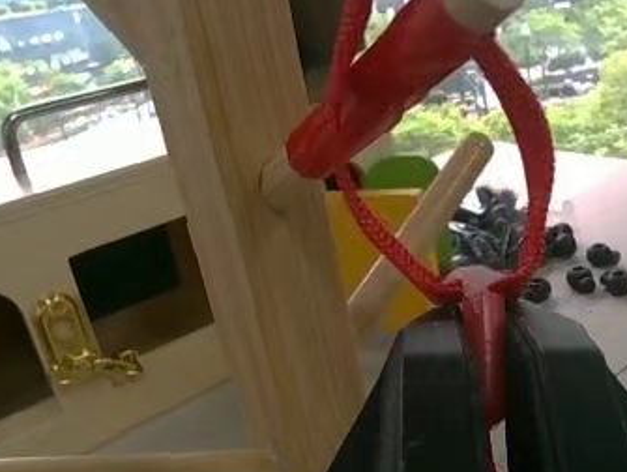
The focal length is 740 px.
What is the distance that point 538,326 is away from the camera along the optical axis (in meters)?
0.08

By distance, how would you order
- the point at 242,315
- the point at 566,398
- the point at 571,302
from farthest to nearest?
1. the point at 571,302
2. the point at 242,315
3. the point at 566,398

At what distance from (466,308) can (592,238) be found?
1.487 feet

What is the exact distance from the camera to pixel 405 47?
0.317 feet

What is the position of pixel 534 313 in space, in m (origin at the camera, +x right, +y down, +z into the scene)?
(0.027, 0.009, 0.087)

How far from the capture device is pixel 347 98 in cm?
11.8

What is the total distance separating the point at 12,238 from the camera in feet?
1.18

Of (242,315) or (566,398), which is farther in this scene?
(242,315)

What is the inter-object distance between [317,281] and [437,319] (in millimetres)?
73

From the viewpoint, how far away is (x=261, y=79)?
0.476 feet

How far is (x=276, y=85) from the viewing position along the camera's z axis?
0.479 ft

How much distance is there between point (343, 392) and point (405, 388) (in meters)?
0.10

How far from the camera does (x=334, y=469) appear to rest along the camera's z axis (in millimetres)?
69

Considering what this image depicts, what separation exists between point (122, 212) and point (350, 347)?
23.6 centimetres

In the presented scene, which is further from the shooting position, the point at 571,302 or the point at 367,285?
the point at 571,302

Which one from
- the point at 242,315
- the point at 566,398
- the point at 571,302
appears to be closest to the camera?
the point at 566,398

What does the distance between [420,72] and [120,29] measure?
92mm

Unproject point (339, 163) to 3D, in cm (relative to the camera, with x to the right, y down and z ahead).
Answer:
(0.5, -1.3, 13.4)

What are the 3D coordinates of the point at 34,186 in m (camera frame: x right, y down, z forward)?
(-0.131, -0.023, 0.372)

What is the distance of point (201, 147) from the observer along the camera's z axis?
14.9 cm

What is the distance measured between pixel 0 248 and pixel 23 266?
0.01 m

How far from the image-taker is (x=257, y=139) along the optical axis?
147mm
